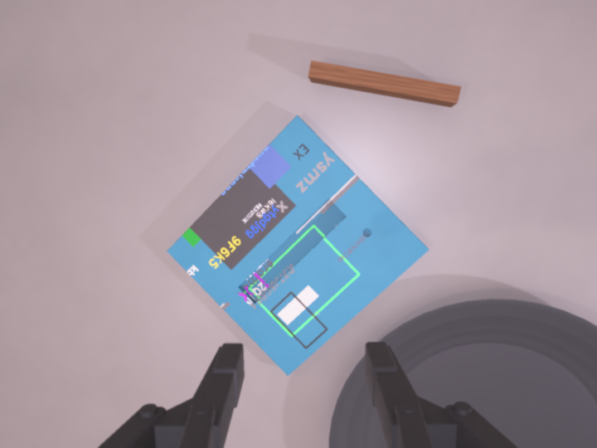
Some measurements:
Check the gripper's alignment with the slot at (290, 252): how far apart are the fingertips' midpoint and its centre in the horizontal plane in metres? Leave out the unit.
0.032
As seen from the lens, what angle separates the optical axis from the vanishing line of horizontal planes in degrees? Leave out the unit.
79
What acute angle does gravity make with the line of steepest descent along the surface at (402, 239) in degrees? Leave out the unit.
90
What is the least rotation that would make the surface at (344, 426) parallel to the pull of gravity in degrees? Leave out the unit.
68
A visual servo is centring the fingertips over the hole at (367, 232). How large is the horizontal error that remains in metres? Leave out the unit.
0.038
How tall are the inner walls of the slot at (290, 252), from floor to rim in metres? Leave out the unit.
0.006
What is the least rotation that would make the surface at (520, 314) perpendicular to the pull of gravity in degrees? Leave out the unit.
22
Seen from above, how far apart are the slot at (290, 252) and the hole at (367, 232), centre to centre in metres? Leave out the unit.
0.057
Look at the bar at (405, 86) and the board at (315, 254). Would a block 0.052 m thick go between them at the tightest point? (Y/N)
N
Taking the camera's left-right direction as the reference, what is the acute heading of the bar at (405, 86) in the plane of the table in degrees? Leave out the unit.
11
